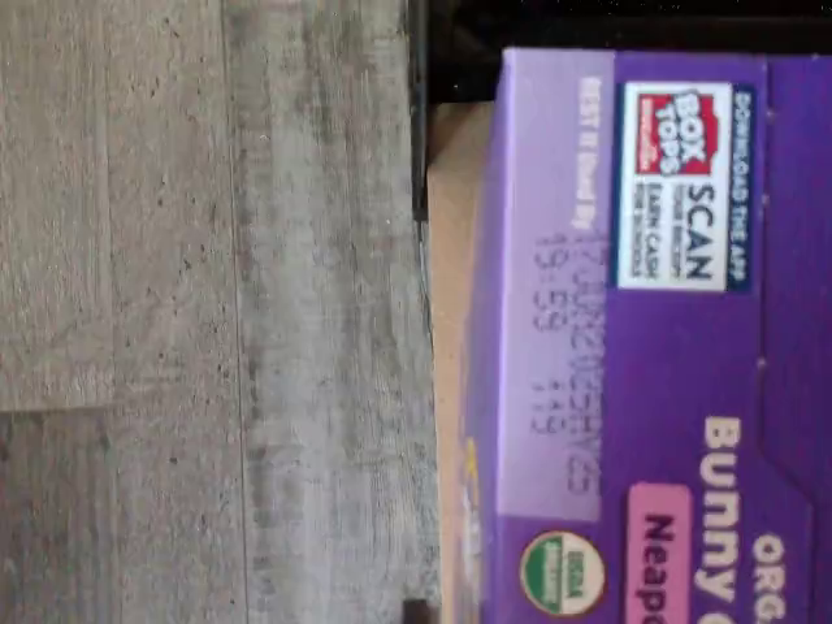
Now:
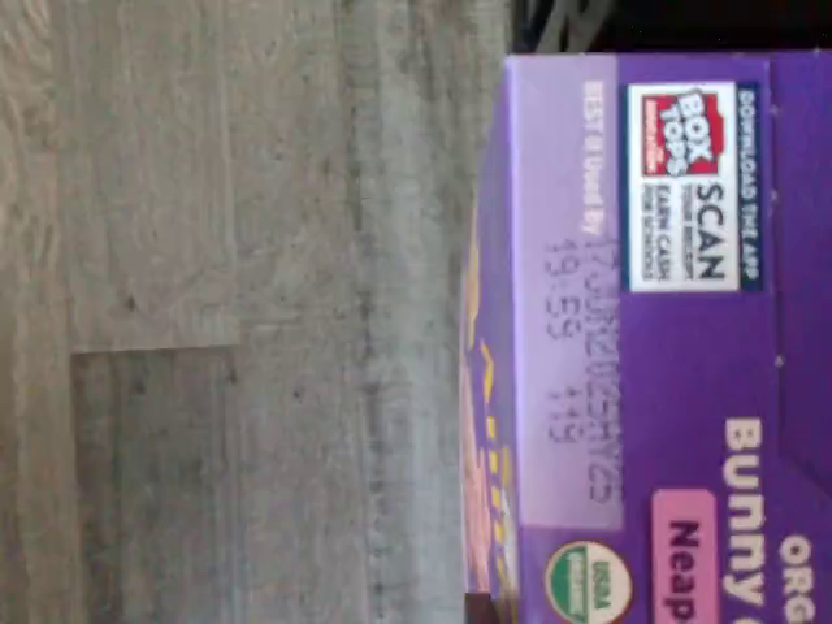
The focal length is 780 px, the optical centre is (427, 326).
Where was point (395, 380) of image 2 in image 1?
[284, 443]
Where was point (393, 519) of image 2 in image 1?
[279, 599]
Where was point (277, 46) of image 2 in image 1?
[161, 85]
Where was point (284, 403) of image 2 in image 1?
[160, 469]
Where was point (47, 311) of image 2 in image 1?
out of view
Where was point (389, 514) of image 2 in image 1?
[274, 592]
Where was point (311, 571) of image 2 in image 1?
out of view
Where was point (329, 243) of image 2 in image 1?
[214, 294]
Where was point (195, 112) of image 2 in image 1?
[72, 154]
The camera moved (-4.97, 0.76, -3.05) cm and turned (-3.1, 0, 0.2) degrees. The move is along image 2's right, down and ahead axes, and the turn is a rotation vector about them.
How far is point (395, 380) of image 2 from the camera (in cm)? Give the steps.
Match in image 1: (284, 443)
Lens distortion: small
With the camera's turn undone = (284, 443) rotated by (3.1, 0, -0.2) degrees = (285, 401)
Shift in x = 285 − 395 = -110 px
Pixels from centre = 285 − 427 = -142 px
Depth = (focal length × move right − pixels from centre × move ahead) ÷ shift = (780 × (-4.97) − (-142) × (-3.05)) ÷ (-110) = (-3876.6 − 433.1) ÷ (-110) = -4309.7 ÷ (-110) = 39.2 cm
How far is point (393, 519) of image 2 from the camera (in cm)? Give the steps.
Match in image 1: (279, 599)
Lens distortion: small
With the camera's turn undone = (279, 599) rotated by (3.1, 0, -0.2) degrees = (282, 553)
Shift in x = 282 − 393 = -111 px
Pixels from centre = 282 − 427 = -145 px
Depth = (focal length × move right − pixels from centre × move ahead) ÷ shift = (780 × (-4.97) − (-145) × (-3.05)) ÷ (-111) = (-3876.6 − 442.25) ÷ (-111) = -4318.85 ÷ (-111) = 38.9 cm
